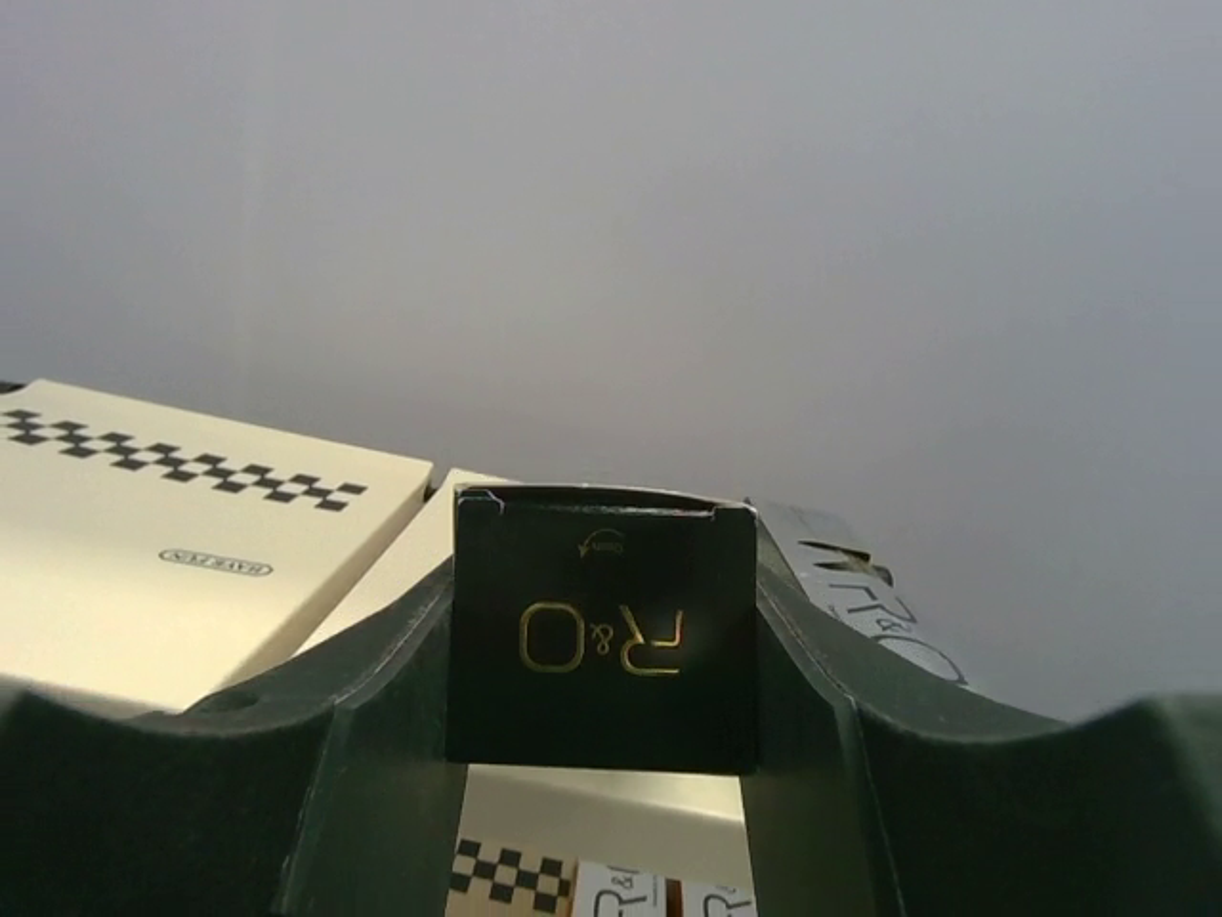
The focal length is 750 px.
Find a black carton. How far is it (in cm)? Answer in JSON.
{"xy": [600, 656], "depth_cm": 11.1}
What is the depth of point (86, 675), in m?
0.199
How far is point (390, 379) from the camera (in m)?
0.494
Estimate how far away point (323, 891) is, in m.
0.061
